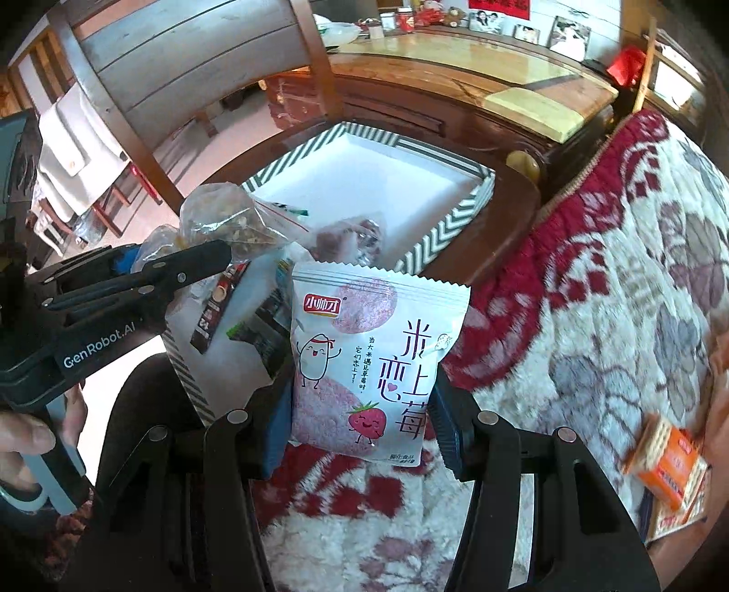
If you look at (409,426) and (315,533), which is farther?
(315,533)

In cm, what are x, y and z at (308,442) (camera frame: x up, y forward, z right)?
(-5.7, 9.9, -2.1)

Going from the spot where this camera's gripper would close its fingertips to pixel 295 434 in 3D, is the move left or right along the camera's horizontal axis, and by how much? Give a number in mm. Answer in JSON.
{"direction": "left", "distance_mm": 27}

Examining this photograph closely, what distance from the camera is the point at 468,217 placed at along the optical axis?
0.239m

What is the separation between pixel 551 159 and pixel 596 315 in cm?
38.0

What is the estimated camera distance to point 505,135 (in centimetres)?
43.2

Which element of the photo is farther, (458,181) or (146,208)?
(146,208)

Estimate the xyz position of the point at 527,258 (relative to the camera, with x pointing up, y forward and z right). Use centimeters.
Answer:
(4.0, 24.4, 16.7)

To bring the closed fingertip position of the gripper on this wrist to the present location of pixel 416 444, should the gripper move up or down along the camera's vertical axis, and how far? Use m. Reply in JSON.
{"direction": "down", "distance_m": 0.019}

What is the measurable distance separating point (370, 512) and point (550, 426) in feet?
0.465

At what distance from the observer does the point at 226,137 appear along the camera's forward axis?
4.927 feet

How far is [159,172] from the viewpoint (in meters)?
0.302

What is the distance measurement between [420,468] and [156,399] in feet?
0.711

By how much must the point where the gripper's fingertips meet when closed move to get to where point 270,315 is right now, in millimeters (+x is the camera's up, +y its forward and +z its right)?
(24, 69, -67)

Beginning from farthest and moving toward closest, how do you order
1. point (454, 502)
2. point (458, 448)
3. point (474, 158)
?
point (474, 158) > point (454, 502) > point (458, 448)

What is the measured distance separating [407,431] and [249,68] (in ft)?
1.624

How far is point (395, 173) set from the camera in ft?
0.993

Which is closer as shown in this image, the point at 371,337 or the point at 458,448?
the point at 458,448

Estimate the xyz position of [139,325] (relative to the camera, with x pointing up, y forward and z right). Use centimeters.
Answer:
(-1.0, 7.9, -8.1)

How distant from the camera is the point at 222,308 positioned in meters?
0.231

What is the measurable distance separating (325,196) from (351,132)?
121mm

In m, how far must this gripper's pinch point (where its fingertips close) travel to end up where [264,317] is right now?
0.103

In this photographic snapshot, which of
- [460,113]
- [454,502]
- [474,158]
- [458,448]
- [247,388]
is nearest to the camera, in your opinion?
[458,448]

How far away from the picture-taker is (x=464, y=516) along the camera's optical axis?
14.1 centimetres

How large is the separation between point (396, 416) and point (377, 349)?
26mm

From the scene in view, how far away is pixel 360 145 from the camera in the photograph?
341 millimetres

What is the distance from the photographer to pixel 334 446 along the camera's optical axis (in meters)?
0.097
